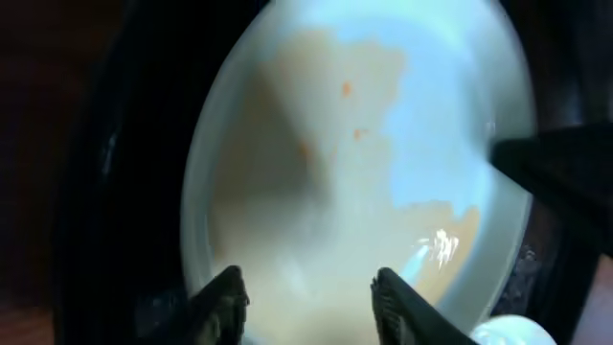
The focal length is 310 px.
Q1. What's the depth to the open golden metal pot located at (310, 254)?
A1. I can't tell, because I don't see any open golden metal pot.

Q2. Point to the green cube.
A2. I'd need a view that shows the green cube, and this one doesn't.

